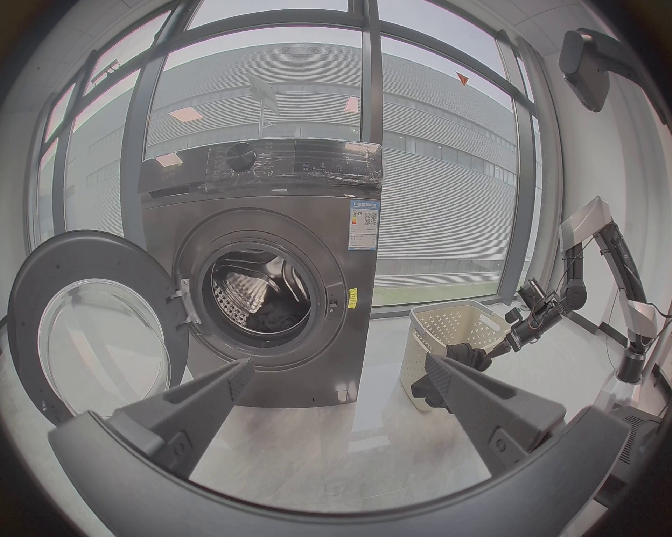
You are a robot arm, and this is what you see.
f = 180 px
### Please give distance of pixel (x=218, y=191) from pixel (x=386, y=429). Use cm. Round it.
about 86 cm

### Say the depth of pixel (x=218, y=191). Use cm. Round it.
about 32 cm

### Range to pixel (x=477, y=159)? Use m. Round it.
about 0.97 m

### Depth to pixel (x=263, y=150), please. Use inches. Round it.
about 12 in

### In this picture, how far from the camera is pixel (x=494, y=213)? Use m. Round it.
about 1.14 m

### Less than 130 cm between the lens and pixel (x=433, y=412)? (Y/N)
Y

